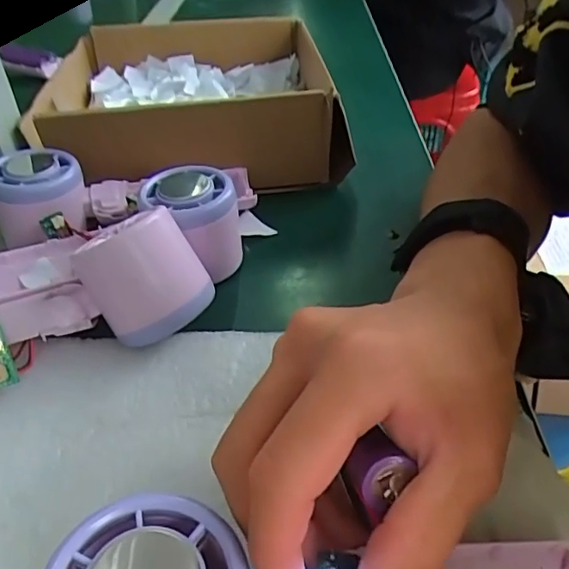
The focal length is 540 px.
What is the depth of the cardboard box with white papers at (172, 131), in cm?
48.1
